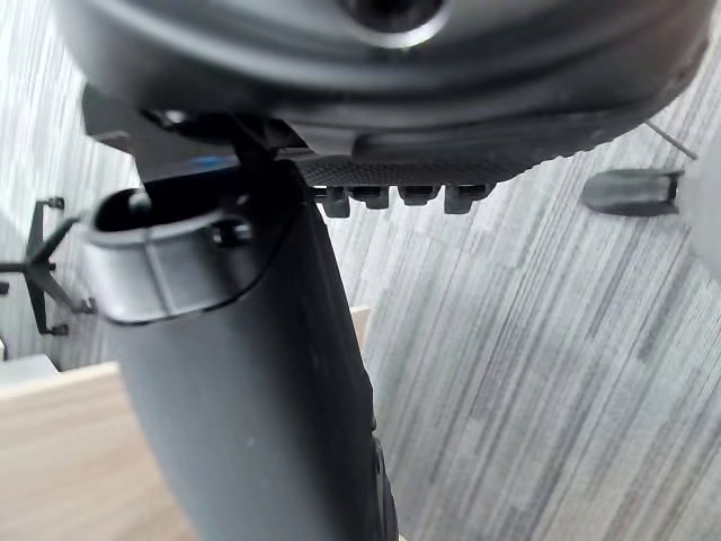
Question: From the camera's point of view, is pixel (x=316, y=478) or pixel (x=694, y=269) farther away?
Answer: Pixel (x=694, y=269).

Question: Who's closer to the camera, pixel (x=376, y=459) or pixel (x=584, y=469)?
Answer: It's pixel (x=376, y=459).

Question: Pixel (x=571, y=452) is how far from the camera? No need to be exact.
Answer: 59 cm.

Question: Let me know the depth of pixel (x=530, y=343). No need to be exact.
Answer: Close to 62 cm.

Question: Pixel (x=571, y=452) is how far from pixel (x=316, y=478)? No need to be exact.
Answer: roughly 70 cm

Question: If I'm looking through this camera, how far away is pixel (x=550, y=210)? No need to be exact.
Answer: Somewhere near 59 cm.

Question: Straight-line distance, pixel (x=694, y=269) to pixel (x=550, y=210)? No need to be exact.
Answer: 22 cm

